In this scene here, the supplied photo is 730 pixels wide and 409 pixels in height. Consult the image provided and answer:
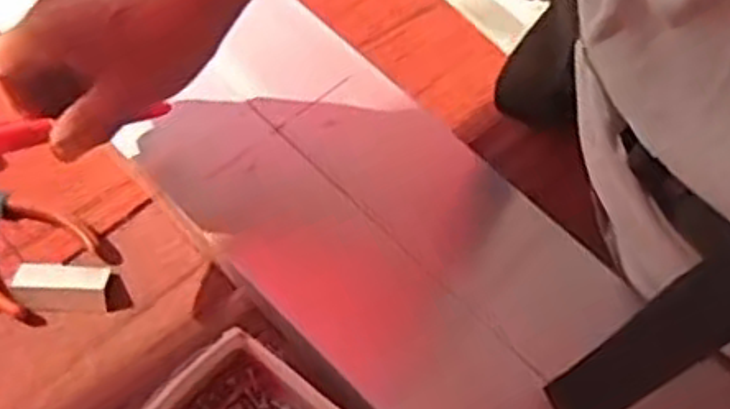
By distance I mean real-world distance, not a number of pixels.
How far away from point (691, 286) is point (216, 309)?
26.3cm

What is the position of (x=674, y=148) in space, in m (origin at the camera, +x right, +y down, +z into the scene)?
(0.104, -0.019, 0.321)

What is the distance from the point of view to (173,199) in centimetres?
56.0

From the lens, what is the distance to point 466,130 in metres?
0.60

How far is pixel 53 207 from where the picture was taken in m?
0.55

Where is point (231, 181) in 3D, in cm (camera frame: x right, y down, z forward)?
(-7.7, -1.3, 55.6)

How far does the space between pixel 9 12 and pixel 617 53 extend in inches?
35.60

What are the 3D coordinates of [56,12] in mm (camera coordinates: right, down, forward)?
(-143, -89, 451)

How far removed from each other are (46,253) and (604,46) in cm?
33.7

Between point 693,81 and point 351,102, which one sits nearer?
point 693,81

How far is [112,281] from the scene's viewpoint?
1.744 feet

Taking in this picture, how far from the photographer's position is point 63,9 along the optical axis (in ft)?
1.48

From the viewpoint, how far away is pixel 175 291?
0.53m

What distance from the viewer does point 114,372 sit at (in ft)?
1.68

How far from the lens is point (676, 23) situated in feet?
1.02

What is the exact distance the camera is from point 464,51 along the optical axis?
630 millimetres

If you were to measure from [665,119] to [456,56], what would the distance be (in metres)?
0.31

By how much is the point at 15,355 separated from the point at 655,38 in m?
0.37
